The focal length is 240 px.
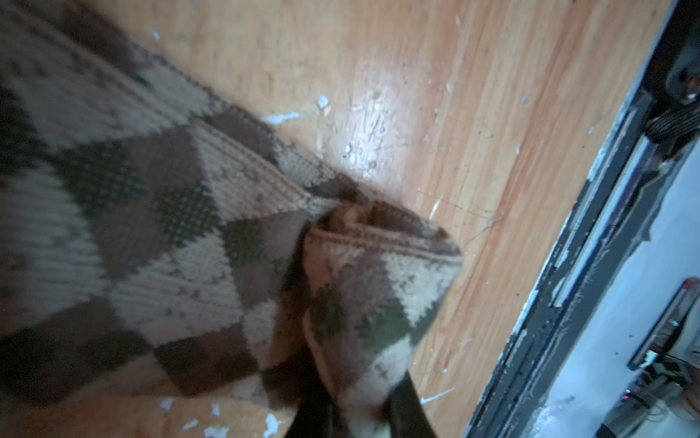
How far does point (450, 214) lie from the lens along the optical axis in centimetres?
10.8

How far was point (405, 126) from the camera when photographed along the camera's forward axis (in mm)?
84

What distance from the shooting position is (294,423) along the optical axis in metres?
0.061

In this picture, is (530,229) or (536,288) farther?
(536,288)

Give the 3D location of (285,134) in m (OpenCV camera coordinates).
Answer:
(-0.020, -0.020, 0.069)

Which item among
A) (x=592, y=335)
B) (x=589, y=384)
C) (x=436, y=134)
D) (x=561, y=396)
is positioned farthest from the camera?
(x=589, y=384)

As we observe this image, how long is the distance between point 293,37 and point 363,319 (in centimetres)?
6.9

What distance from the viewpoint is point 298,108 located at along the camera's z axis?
0.068 m

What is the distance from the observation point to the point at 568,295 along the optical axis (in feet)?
0.657

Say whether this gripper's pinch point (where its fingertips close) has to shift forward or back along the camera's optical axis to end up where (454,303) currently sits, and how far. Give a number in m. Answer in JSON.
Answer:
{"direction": "forward", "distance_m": 0.039}

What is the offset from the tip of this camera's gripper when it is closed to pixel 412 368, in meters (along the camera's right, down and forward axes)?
(0.033, 0.033, 0.045)

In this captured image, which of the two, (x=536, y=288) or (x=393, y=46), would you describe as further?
(x=536, y=288)

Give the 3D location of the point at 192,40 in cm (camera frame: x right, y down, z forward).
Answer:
(-3.7, -3.6, 5.5)

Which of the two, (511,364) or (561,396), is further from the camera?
(561,396)

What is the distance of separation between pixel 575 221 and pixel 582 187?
24 mm

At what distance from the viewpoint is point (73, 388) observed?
0.217 ft

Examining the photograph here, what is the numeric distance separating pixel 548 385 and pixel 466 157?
0.286 meters

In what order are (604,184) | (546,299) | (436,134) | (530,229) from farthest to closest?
(546,299) > (604,184) > (530,229) > (436,134)

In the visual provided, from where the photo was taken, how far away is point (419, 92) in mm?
82

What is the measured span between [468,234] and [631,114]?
134mm

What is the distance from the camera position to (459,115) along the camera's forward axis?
0.092m

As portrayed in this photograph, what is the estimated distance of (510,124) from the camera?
10.5 cm

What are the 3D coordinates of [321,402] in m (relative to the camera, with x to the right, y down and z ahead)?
(-0.009, 0.049, 0.066)

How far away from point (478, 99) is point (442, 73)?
0.067ft

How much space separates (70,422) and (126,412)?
13 mm

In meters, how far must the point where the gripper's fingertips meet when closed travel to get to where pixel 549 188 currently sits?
0.128

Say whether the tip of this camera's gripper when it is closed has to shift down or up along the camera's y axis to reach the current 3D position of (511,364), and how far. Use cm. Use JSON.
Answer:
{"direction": "down", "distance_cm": 6.8}
